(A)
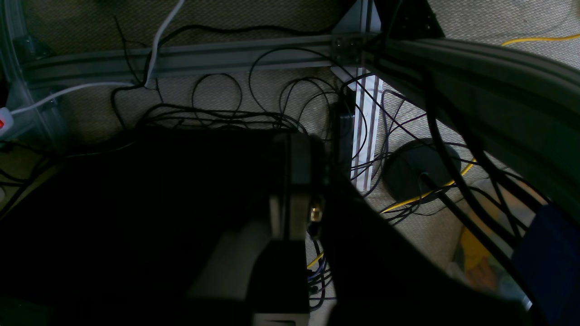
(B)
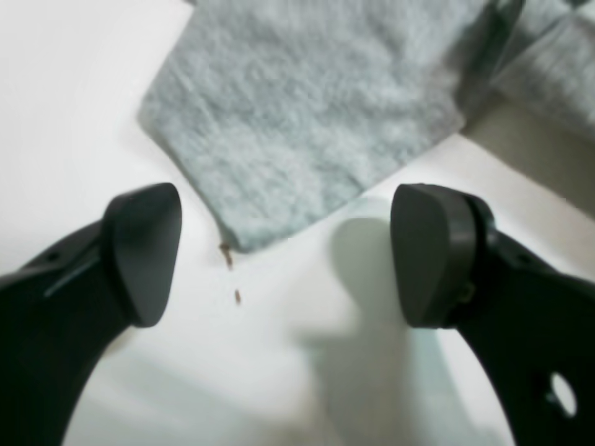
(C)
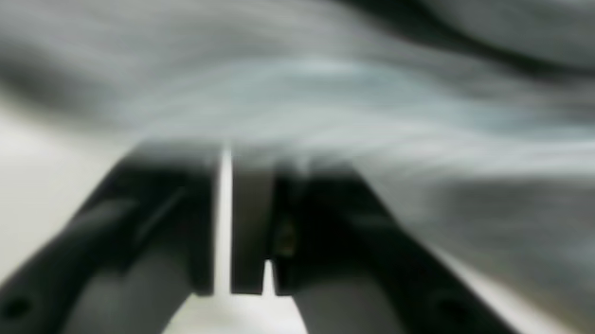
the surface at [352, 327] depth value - 8 centimetres
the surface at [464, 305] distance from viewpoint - 7 centimetres
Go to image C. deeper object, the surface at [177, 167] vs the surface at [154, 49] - the surface at [154, 49]
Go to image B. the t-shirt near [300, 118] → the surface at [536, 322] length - 10 centimetres
